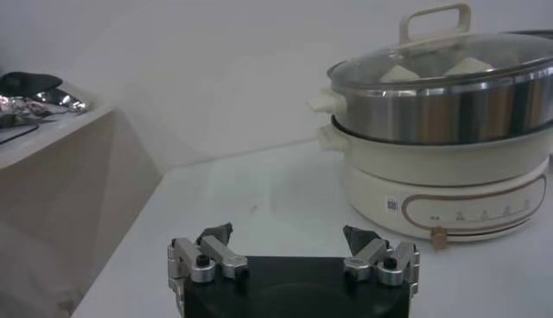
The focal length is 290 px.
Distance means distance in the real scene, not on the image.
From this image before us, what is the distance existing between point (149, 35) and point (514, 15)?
0.854 m

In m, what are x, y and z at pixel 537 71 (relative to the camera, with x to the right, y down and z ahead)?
(0.266, -0.091, 0.289)

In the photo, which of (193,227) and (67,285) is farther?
(67,285)

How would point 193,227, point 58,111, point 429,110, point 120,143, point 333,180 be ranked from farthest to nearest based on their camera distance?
1. point 120,143
2. point 58,111
3. point 333,180
4. point 193,227
5. point 429,110

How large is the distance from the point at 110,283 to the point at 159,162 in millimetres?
401

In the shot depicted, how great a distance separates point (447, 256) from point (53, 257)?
110.3 centimetres

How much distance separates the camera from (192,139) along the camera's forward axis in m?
0.761

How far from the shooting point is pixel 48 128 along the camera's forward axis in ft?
1.832

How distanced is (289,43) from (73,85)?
532mm

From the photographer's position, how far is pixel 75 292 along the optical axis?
3.192 ft

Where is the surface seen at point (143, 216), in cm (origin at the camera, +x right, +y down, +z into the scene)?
(-27.9, 11.7, 58.8)

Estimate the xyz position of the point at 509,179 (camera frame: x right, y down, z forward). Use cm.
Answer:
(27.0, 2.2, 32.9)

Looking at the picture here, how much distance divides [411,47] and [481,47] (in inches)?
3.29

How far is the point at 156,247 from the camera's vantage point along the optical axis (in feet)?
1.605

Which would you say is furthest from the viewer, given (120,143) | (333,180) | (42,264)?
(42,264)

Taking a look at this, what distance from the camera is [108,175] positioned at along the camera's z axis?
2.609ft

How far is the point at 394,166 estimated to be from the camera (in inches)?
13.96

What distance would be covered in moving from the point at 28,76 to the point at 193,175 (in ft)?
1.382

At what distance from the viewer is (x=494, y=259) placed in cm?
34.5

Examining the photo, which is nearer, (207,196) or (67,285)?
(207,196)

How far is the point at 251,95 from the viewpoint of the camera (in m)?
0.720

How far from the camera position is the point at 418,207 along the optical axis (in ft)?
1.176
